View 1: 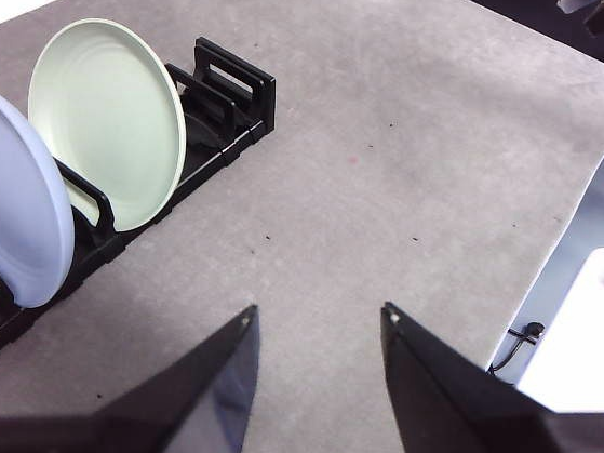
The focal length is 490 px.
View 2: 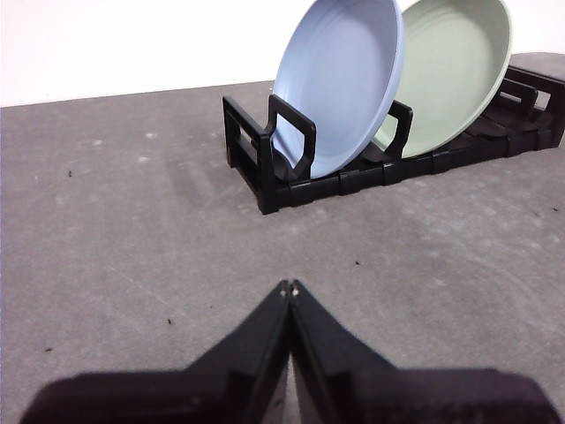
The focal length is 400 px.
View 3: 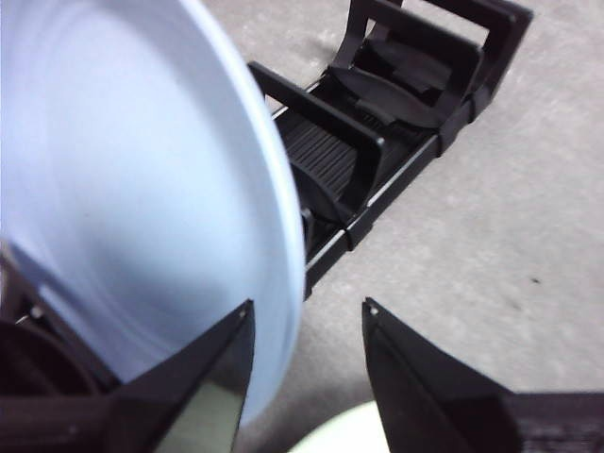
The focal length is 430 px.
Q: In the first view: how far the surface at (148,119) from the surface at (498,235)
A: 39.9 cm
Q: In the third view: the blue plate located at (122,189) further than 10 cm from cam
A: yep
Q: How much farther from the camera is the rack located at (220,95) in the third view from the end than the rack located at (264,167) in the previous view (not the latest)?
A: 19.4 cm
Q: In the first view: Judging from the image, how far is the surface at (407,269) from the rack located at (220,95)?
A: 28.1 cm
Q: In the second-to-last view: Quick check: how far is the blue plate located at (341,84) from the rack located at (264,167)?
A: 12.9 cm
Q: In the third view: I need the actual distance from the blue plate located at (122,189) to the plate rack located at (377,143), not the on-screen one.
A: 13.1 cm
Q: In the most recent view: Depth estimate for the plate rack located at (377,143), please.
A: 23.4 cm
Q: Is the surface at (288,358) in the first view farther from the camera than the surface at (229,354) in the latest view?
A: yep
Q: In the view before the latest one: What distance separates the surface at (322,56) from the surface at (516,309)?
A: 30.9 cm
